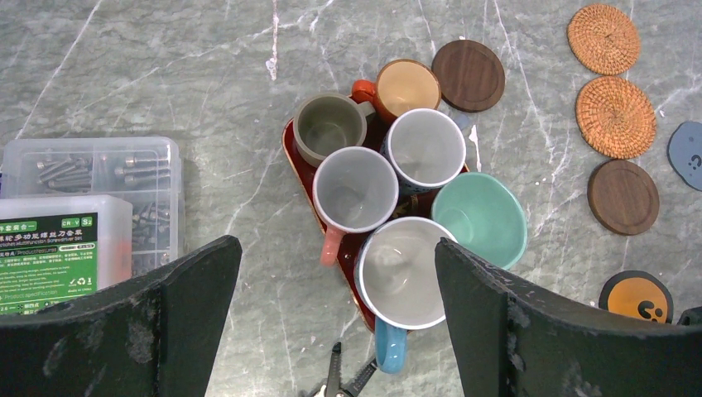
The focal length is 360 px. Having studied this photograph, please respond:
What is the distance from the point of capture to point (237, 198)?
14.12 inches

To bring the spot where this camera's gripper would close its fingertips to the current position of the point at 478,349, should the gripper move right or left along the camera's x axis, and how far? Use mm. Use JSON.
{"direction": "right", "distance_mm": 42}

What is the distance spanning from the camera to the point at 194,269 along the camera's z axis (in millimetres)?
107

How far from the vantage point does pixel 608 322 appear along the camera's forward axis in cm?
6.2

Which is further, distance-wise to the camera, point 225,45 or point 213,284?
point 225,45

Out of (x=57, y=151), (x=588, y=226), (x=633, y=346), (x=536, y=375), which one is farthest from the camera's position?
(x=588, y=226)

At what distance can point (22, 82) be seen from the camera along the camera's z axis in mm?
348

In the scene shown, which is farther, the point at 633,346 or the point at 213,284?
the point at 213,284

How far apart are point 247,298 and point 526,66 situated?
0.417 metres

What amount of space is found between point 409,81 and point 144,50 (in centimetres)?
27.8

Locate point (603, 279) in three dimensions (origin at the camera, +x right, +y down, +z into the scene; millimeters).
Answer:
(287, 90, 400)

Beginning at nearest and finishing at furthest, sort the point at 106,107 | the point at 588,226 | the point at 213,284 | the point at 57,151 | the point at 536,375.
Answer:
the point at 536,375, the point at 213,284, the point at 57,151, the point at 106,107, the point at 588,226

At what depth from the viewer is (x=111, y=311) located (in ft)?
0.236

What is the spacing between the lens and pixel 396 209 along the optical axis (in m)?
0.375

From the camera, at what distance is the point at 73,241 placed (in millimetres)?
252

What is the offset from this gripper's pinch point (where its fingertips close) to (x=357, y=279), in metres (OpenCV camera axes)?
(0.011, 0.042, 0.120)

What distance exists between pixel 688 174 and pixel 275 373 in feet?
1.760

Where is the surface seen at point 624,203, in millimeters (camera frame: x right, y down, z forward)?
(321, 4, 413)

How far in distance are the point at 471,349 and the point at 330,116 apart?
283mm

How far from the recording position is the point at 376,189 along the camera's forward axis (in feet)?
1.060

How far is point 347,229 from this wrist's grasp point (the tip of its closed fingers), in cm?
12.7

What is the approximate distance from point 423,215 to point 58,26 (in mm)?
424

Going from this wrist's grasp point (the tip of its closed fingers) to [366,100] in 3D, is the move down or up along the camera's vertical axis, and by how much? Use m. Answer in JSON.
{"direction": "up", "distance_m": 0.114}

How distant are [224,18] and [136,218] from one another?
0.236 meters

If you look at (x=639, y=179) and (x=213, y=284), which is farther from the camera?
(x=639, y=179)

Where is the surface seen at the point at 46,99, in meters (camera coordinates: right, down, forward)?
(-0.299, -0.100, 0.349)

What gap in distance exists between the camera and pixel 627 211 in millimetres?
412
